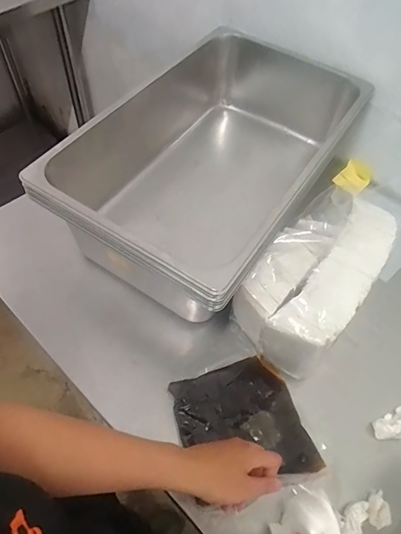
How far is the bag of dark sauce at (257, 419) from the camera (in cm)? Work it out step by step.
Edge pixels: (246, 358), (286, 479)
Actual span ~ 17.2 cm
Apparent span = sqrt((286 - 246)**2 + (479 - 358)**2) = 127 px
Focal length ~ 400 px
Depth = focal length * actual span / apparent span = 400 * 17.2 / 127 = 54.2 cm
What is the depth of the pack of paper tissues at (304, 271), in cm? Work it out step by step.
Edge pixels: (370, 203), (259, 352)
Actual span ~ 27.8 cm
Apparent span = sqrt((370 - 259)**2 + (352 - 203)**2) = 186 px
Depth = focal length * actual span / apparent span = 400 * 27.8 / 186 = 59.8 cm
